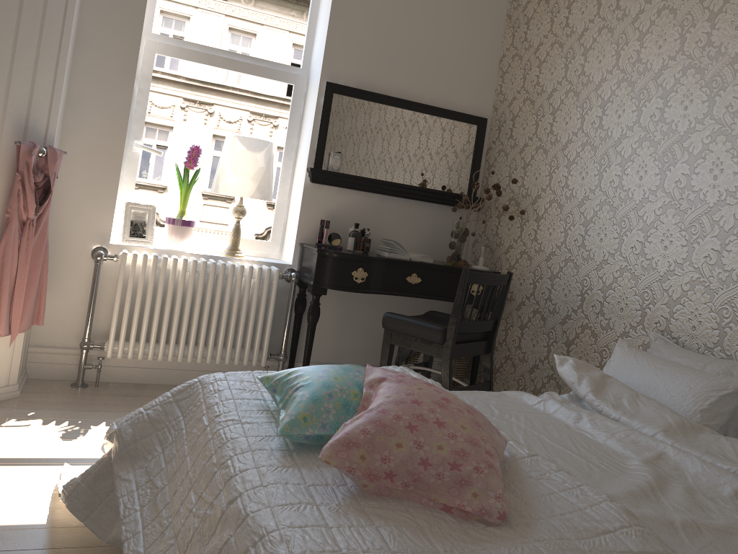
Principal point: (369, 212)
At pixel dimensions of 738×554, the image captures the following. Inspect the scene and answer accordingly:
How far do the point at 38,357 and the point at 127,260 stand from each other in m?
0.63

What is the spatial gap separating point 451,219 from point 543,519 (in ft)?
9.18

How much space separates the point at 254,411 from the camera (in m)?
1.55

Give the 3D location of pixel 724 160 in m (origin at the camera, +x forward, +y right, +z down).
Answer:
(2.38, 1.33, -0.20)

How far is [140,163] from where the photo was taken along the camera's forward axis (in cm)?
347

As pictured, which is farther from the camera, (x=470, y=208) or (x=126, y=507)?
(x=470, y=208)

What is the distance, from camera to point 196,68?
3553 millimetres

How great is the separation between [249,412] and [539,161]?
2.38 m

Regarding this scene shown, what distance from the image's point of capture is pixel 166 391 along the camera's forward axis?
3203 mm

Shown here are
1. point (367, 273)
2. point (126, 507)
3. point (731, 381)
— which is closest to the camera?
point (126, 507)

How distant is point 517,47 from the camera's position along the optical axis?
12.5 ft

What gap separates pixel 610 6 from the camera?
3092 millimetres

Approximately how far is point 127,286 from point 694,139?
2.66 m

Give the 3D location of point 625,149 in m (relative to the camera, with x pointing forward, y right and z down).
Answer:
(2.86, 1.16, -0.28)

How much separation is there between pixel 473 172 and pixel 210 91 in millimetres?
1635

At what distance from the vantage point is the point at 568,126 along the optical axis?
3.26 metres

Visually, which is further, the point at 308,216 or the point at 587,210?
the point at 308,216

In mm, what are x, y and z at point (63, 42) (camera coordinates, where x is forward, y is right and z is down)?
(2799, -1346, -751)

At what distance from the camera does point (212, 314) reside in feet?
10.8

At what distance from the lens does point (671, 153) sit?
8.60 feet

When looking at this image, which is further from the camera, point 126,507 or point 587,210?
point 587,210

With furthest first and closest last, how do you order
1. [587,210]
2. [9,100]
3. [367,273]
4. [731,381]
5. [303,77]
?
[303,77], [367,273], [587,210], [9,100], [731,381]

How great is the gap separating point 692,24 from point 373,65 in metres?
1.68
